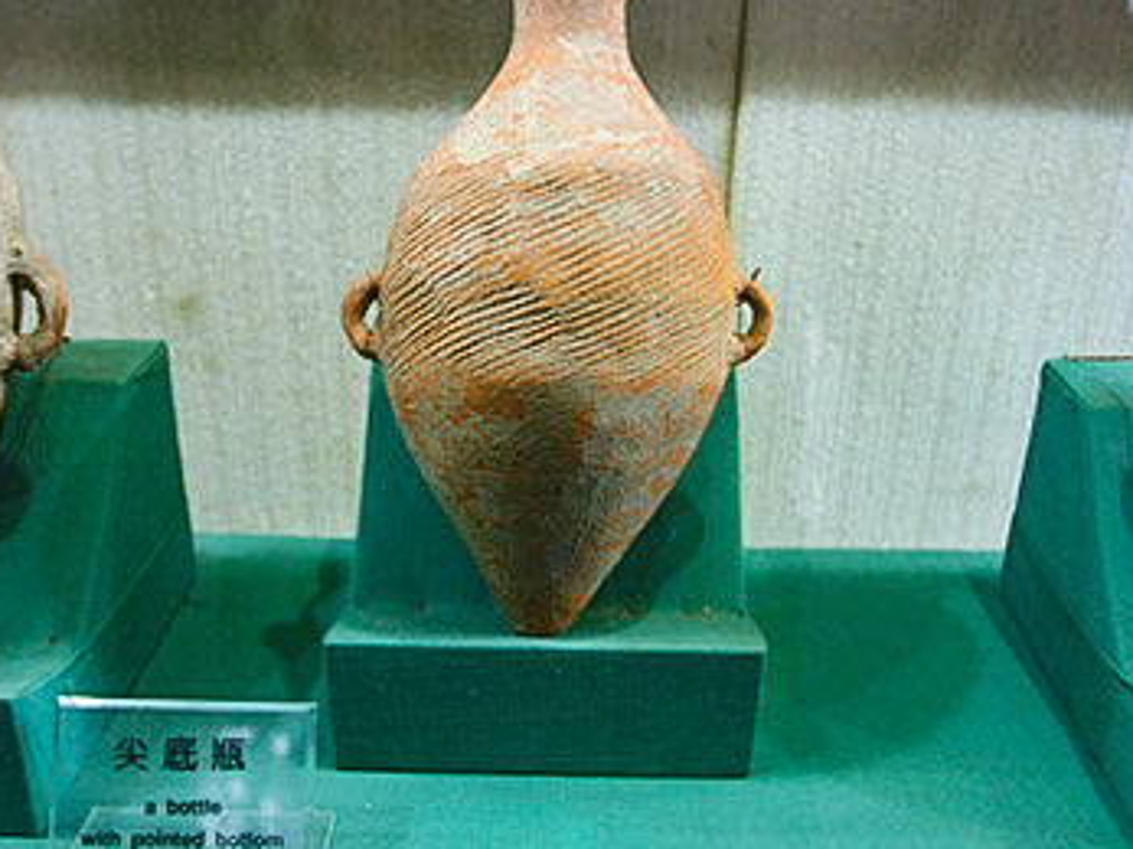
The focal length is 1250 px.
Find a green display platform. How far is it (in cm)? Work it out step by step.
Pixel: (566, 684)
Endpoints: (328, 638), (762, 638)
Size in the image = 762 - 328 = 434 px
True size ≈ 21.5 cm
Distance = focal length × true size / size in the image = 1250 × 21.5 / 434 = 61.9 cm
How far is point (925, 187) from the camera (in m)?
0.806
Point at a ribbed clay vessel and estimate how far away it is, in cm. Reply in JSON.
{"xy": [559, 292], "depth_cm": 53.2}
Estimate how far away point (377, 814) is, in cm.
59.9
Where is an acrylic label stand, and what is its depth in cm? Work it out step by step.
Pixel: (184, 804)
Endpoints: (53, 798), (331, 814)
Size in the image = √((331 - 53)² + (814 - 798)²) = 278 px
True size ≈ 12.2 cm
Distance = focal length × true size / size in the image = 1250 × 12.2 / 278 = 54.9 cm
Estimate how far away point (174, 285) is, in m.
0.844
